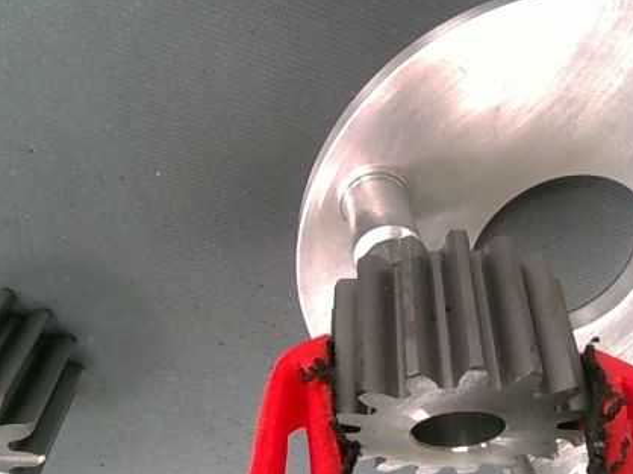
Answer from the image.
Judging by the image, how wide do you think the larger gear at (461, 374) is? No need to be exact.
35 mm.
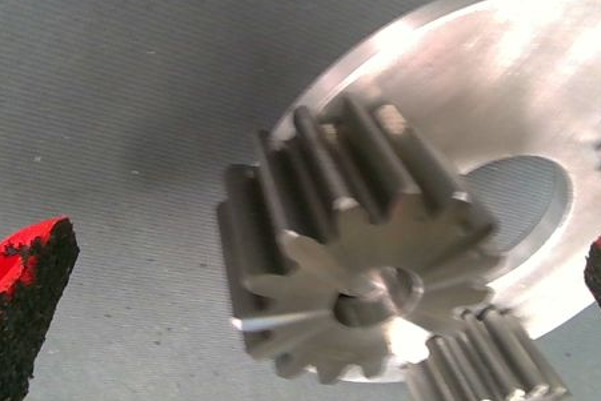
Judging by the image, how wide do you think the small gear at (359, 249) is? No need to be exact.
45 mm.
